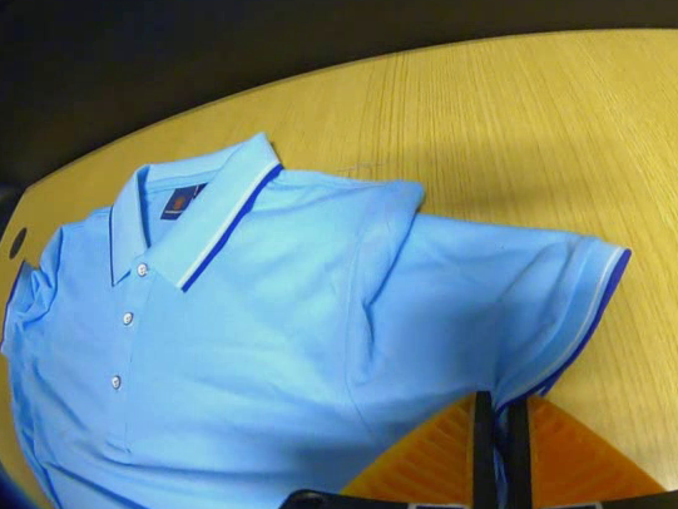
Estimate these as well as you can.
1. Could you work out the distance between pixel (476, 356) and pixel (222, 60) (cm)? A rough figure will do.
My estimate is 34 centimeters.
2. From where the camera is, is pixel (624, 176) the more distant one compared to pixel (222, 60)?
Nope
3. Depth to pixel (251, 310), please. [cm] A rough figure will do.
The camera is 21 centimeters from pixel (251, 310).
4. Please report the distance between the lens and pixel (379, 424). [cm] A rough figure will do.
Close to 15 centimeters.
